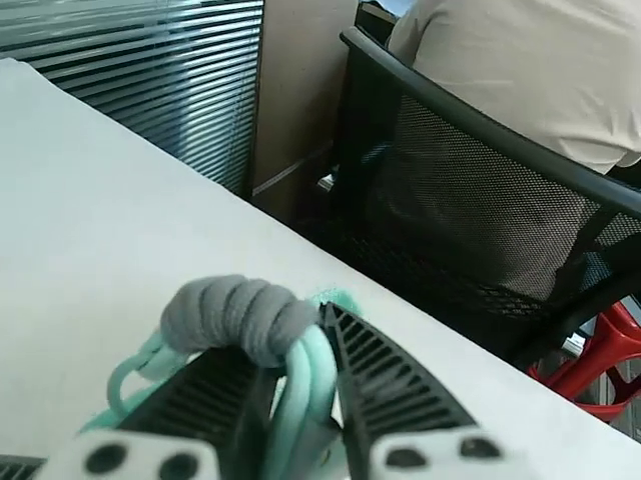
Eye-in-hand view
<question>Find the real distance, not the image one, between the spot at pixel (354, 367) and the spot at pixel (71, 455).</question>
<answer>0.058 metres.</answer>
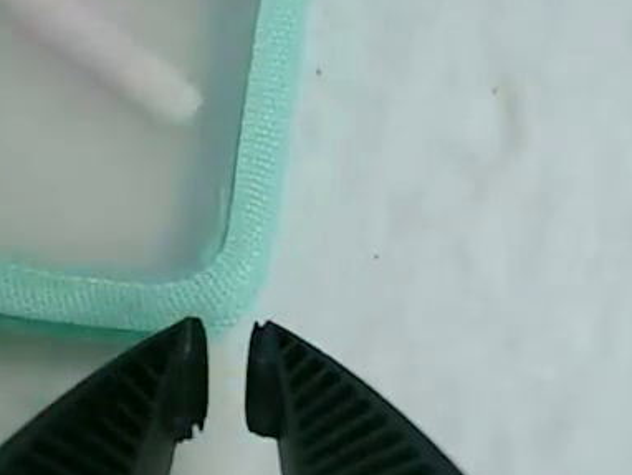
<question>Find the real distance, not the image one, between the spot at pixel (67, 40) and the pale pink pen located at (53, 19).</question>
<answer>0.006 metres.</answer>
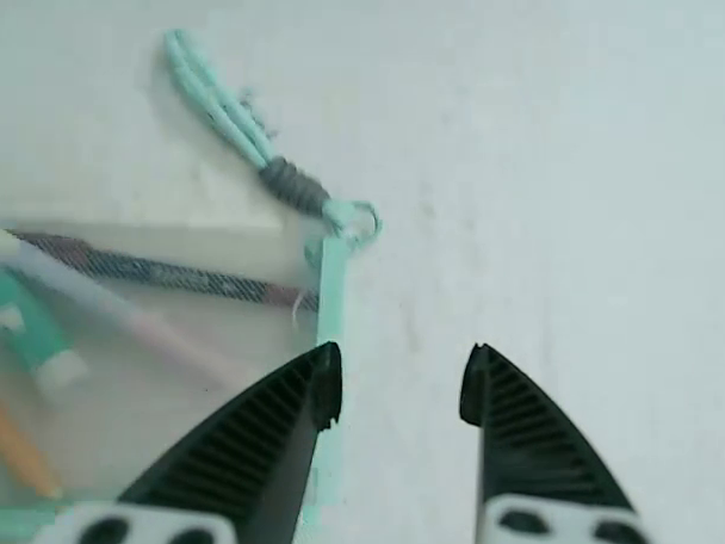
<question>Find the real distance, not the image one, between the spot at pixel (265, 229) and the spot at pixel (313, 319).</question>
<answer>0.054 metres.</answer>
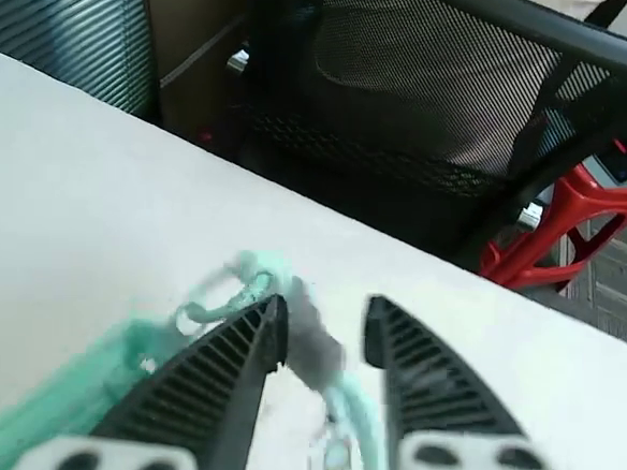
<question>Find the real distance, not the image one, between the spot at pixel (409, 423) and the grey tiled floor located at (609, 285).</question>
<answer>1.697 metres.</answer>
